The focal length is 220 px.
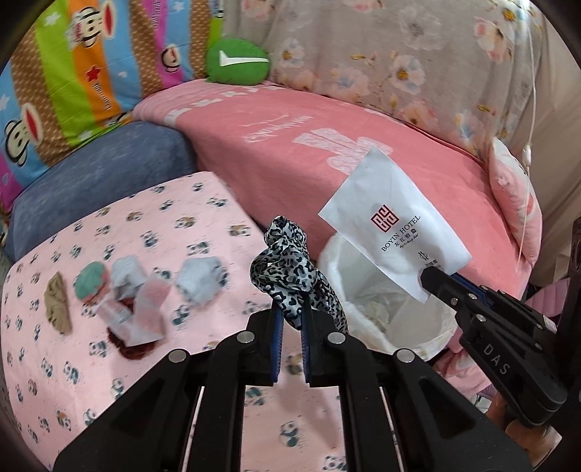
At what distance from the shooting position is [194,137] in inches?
24.13

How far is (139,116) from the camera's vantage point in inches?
28.01

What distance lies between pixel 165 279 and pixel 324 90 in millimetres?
1094

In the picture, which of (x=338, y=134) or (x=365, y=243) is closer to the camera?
(x=365, y=243)

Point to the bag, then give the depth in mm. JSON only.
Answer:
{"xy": [392, 225], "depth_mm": 147}

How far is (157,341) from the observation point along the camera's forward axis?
22.6 centimetres

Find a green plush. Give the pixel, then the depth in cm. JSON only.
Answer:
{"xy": [237, 62], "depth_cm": 88.7}

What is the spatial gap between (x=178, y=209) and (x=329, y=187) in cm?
30.4

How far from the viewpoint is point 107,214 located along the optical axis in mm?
350

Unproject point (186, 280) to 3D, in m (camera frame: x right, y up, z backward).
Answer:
(-0.129, -0.056, -0.251)

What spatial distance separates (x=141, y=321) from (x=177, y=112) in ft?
2.40

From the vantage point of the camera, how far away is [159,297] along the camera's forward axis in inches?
10.27

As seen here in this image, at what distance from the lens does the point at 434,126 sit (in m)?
0.75

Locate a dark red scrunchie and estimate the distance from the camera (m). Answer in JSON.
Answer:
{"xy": [134, 349], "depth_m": 0.194}

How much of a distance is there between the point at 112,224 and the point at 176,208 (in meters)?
0.14

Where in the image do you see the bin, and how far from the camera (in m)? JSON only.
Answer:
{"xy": [381, 301], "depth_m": 0.510}

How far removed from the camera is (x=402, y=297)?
17.36 inches

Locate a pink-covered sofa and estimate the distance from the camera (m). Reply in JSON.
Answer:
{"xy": [308, 153], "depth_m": 0.487}

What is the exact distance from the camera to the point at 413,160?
0.57m

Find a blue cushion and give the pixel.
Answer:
(101, 182)

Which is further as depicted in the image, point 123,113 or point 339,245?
point 123,113

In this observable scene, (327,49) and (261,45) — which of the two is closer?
(327,49)

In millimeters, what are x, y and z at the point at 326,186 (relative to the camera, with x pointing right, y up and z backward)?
(73, 102, -453)
